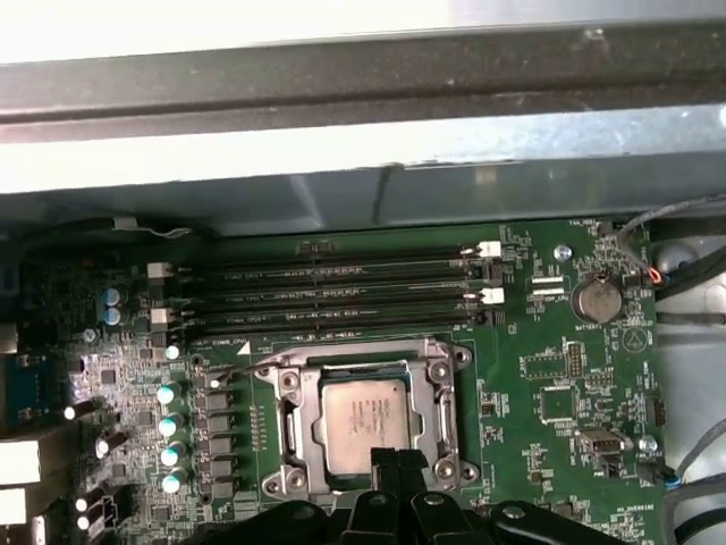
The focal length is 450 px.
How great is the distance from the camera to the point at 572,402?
213mm

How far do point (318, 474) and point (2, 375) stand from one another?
148 mm

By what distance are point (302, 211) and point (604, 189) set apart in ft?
0.357

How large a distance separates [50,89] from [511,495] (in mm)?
229

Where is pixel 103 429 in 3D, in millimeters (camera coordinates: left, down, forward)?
(123, 72, 211)

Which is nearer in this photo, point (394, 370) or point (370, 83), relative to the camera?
point (370, 83)

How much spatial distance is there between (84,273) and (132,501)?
111 millimetres

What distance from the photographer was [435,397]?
20.9 centimetres

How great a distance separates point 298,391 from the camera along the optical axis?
208mm

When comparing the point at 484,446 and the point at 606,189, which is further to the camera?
the point at 484,446

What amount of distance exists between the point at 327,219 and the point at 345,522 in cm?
11.5

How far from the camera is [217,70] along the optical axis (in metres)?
0.064

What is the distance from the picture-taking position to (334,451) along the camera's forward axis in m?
0.204

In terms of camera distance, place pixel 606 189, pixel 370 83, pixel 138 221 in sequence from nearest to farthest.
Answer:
pixel 370 83
pixel 606 189
pixel 138 221

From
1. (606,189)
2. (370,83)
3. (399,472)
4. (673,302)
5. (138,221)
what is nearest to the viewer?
(370,83)

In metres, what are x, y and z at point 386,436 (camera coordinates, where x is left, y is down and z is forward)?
(-0.011, 0.072, 0.204)

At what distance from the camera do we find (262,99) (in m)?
0.064

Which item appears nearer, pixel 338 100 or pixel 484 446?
pixel 338 100

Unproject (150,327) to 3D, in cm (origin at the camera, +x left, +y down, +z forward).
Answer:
(10.1, 2.3, 21.2)

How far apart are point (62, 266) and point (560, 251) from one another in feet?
0.779

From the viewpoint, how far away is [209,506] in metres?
0.211

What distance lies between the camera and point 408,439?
20.5cm

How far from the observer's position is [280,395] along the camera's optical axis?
0.680 ft
